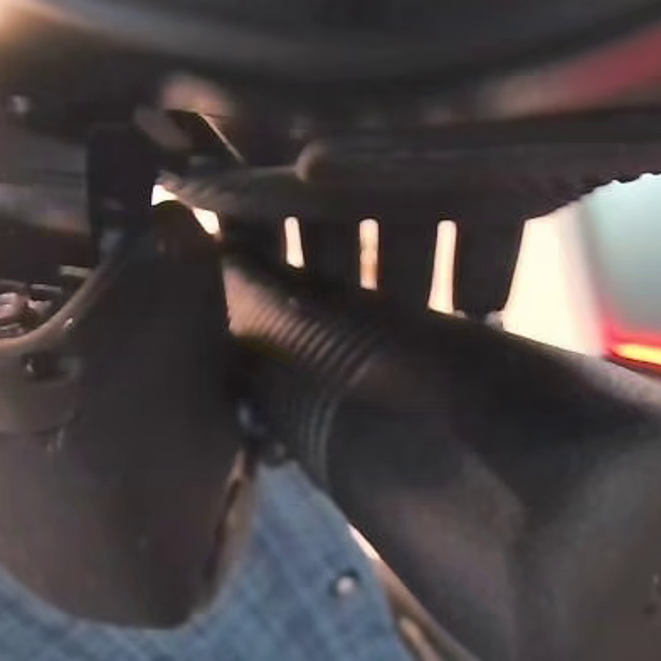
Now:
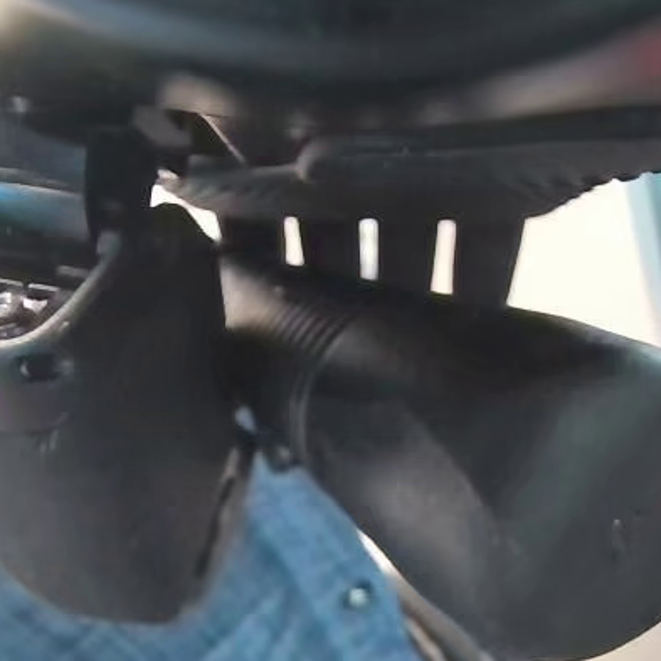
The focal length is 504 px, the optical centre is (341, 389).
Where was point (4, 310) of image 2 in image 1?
moved
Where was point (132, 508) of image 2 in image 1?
on the gripper
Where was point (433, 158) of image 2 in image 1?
on the gripper
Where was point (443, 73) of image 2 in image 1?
on the gripper
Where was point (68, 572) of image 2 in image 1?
on the gripper
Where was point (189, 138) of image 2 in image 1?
on the gripper
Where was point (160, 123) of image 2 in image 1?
on the gripper
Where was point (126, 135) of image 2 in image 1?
on the gripper
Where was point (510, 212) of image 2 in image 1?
on the gripper
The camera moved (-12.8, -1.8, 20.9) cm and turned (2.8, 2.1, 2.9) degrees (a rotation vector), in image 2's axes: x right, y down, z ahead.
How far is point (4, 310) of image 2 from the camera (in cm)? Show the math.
In image 1: it moved, so can't triangulate
Estimated depth ~ 6.2 cm
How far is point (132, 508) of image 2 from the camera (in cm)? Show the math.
In image 1: it moves with the camera, so can't triangulate
Estimated depth ~ 7.6 cm
